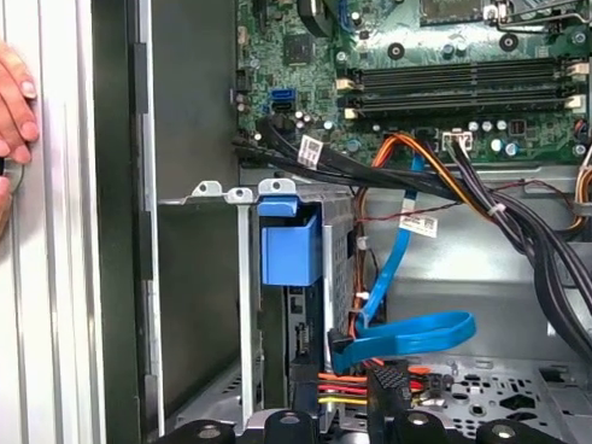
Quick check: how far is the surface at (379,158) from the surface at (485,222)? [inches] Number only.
4.0
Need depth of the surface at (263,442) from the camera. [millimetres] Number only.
115
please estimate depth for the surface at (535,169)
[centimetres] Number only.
32.0
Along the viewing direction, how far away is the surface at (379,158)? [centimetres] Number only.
30.2
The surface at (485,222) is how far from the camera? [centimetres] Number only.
34.2
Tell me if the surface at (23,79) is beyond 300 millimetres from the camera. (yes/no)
yes
